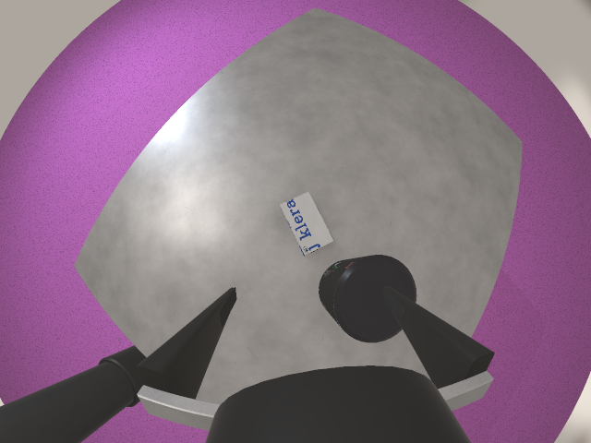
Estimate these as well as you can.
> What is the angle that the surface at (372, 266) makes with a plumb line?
89°
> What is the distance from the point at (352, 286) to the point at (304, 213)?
132mm
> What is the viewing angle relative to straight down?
11°
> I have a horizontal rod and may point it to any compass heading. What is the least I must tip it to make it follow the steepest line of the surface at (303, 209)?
0°
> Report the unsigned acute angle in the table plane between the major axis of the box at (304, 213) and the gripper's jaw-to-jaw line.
64°
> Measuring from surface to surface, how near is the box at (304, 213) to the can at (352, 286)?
24mm
